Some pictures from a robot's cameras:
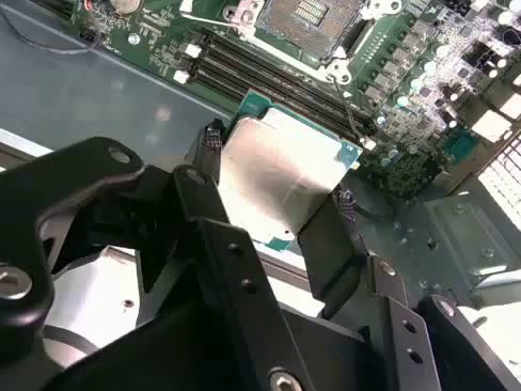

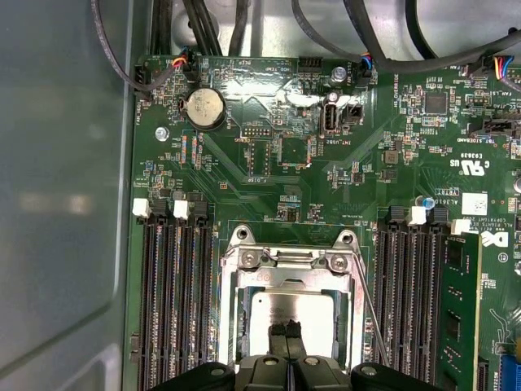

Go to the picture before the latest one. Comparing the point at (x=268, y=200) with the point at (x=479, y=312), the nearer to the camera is the point at (x=268, y=200).
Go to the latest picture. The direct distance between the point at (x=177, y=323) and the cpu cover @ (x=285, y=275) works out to 6 cm.
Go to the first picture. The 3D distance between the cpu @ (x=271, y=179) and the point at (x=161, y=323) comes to 9 cm.
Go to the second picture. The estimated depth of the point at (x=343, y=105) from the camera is 17 cm.
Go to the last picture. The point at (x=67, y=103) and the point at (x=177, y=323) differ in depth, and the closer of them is the point at (x=67, y=103).
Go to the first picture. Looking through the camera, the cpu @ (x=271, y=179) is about 16 cm away.
